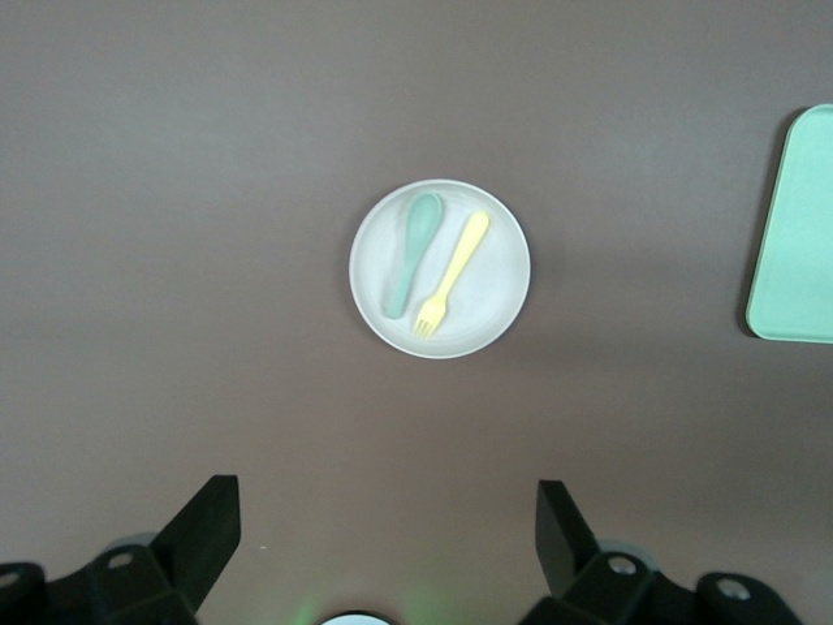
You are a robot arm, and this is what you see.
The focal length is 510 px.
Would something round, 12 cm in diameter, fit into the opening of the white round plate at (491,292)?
yes

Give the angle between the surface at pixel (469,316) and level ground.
5 deg

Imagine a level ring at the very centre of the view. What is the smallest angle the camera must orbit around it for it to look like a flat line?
77 deg

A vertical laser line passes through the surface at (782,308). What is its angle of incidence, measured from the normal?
2 deg

